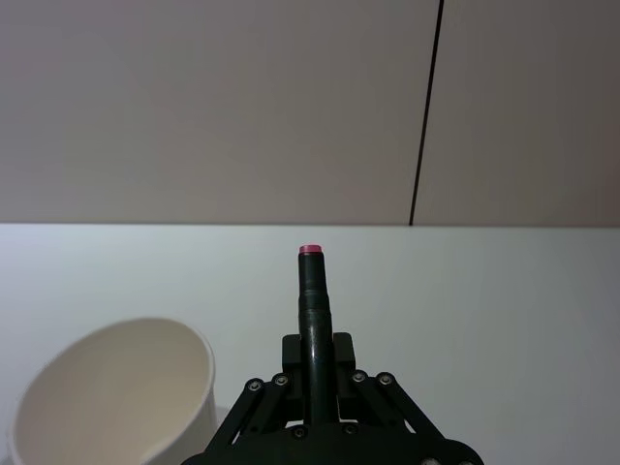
Estimate the real-world distance between the spot at 303,296 and the spot at 224,225. In millimetres, please.
approx 338 mm

Out of the spot at 286,22 and the spot at 224,225, which is closer in?
The spot at 286,22.

Does the spot at 516,429 fall at a range of less than 500 mm from the camera?
Yep

